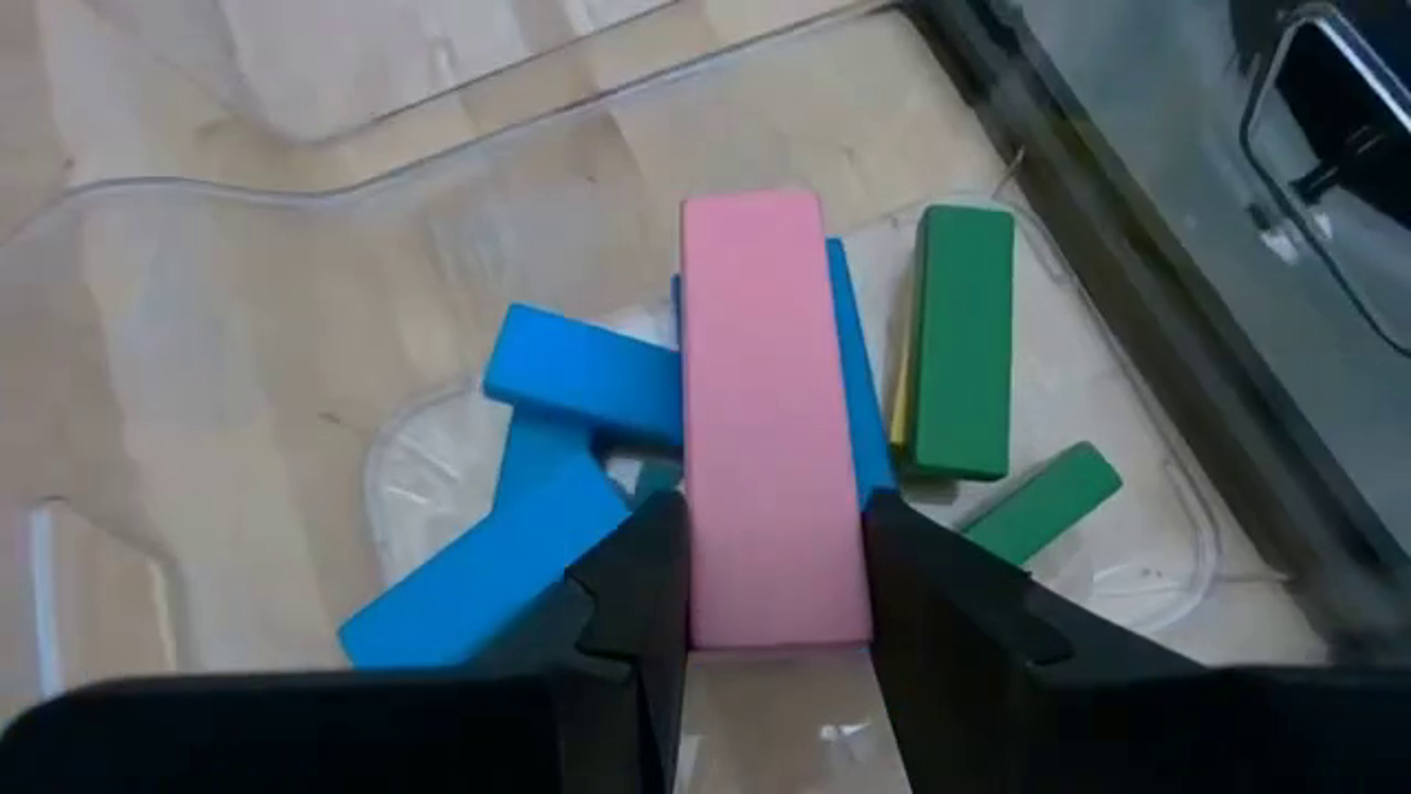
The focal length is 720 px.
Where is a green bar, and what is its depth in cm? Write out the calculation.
Pixel: (1061, 492)
Edge pixels: (1023, 481), (1062, 532)
Span in pixels = sqrt((1062 - 1023)^2 + (532 - 481)^2) = 64 px
Actual span: about 1.6 cm
Distance = focal length * actual span / span in pixels = 720 * 1.6 / 64 = 18.0 cm
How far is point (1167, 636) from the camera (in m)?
0.198
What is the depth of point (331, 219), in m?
0.247
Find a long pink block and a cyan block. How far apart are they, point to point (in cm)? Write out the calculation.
Long pink block: pixel (772, 488), depth: about 10.2 cm
Cyan block: pixel (569, 371), depth: about 19.0 cm
Offset in the image plane: about 5.0 cm
Depth offset = 19.0 - 10.2 = 8.8 cm
Total distance = sqrt(offset in the image plane^2 + depth offset^2) = sqrt(5.0^2 + 8.8^2) = 10.1 cm
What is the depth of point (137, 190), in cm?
25.4
